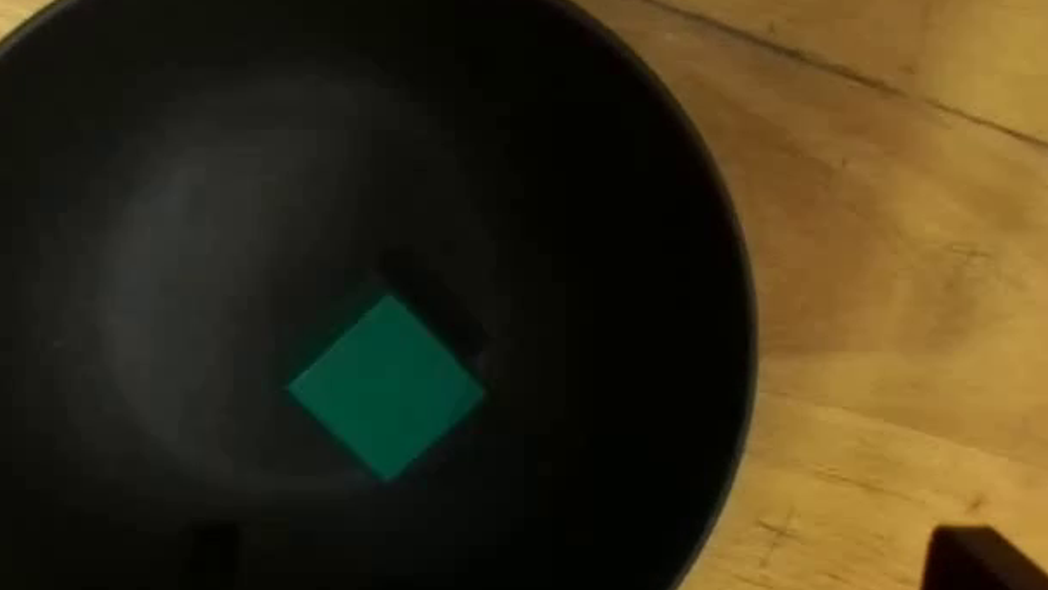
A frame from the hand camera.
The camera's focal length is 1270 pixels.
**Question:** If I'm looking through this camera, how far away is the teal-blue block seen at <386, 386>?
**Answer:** Approximately 27.8 centimetres.

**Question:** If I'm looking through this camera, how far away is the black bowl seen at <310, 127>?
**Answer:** Approximately 28.3 centimetres.

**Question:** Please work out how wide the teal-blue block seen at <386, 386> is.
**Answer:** Approximately 3.2 centimetres.

